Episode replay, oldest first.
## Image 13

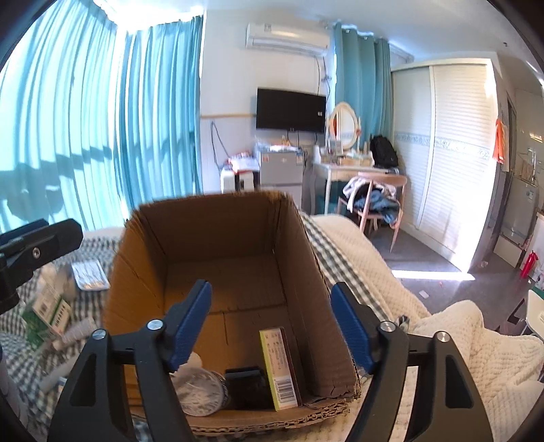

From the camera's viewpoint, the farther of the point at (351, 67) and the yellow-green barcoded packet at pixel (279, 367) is the point at (351, 67).
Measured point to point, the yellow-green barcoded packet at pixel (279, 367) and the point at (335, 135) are 2.26 m apart.
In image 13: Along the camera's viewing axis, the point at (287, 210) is 0.29 m out.
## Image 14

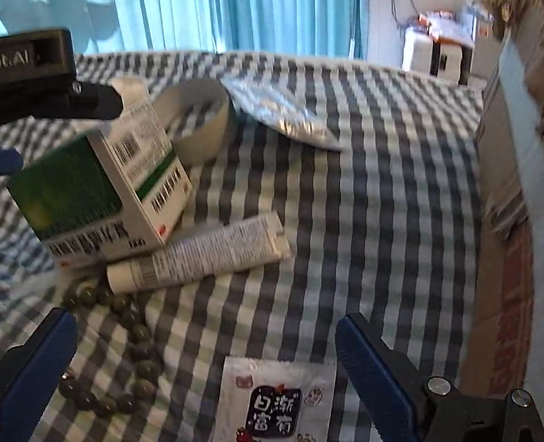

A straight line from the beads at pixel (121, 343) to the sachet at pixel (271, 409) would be 0.09 m long.
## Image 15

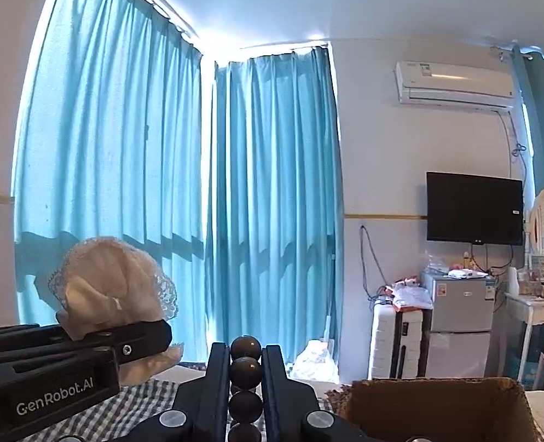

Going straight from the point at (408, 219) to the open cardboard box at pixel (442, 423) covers 1.89 m.
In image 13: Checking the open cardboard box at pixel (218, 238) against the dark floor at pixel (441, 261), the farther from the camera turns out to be the dark floor.
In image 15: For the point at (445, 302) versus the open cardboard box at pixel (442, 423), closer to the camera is the open cardboard box at pixel (442, 423).
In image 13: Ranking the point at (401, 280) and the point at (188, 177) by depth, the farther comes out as the point at (188, 177).
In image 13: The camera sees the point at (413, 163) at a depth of 1.93 m.
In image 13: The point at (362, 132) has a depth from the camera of 2.09 m.
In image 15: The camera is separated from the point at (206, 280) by 2.35 m.
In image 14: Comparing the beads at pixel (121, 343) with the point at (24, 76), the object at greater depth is the beads at pixel (121, 343).
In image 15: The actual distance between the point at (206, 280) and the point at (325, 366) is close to 1.09 m.
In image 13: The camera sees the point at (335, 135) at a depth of 2.02 m.
